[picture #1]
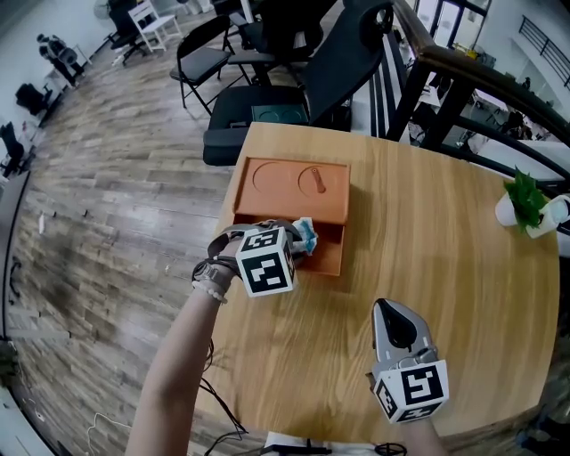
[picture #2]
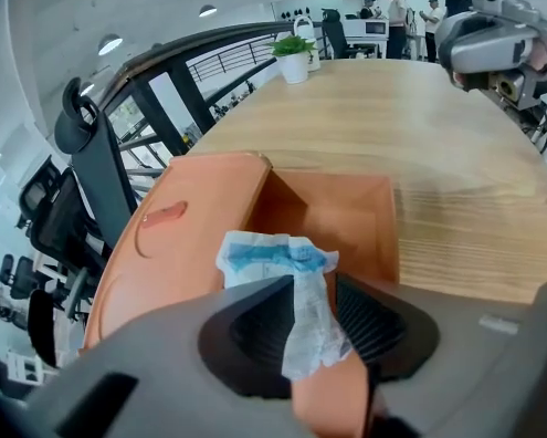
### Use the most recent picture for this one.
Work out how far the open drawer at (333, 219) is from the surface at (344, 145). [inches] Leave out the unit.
5.5

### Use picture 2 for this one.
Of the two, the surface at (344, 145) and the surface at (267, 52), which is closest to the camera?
surface at (344, 145)

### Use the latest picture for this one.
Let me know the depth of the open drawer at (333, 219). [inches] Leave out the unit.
6.6

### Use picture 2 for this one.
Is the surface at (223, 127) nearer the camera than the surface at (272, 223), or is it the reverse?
surface at (272, 223)

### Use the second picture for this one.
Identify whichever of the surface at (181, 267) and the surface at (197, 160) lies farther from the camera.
surface at (197, 160)

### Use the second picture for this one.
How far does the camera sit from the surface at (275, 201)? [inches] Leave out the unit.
7.8

